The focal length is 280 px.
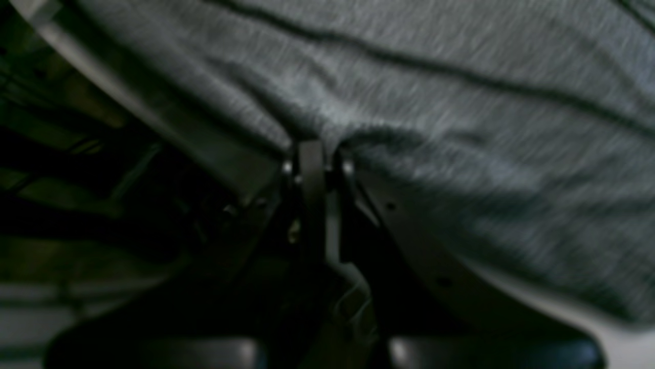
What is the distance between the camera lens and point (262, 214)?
8.0 centimetres

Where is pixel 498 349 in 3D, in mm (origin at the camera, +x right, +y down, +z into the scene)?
(23, 22, 38)

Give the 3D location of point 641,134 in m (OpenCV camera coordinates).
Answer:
(0.187, -0.030, 0.164)

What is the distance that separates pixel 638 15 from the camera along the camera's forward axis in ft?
0.60

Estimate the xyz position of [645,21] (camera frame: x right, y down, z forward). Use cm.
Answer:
(21.2, -10.9, 18.2)

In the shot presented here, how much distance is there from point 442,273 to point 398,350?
2.5cm

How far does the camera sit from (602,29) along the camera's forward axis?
0.18 metres

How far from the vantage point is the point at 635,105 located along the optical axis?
16.9 cm

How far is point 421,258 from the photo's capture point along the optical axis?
6.3 cm

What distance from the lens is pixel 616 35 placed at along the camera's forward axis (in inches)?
7.17

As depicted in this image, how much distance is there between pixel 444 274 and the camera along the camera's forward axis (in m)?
0.06

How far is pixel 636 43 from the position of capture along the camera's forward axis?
179 mm

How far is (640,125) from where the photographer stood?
16.5 cm
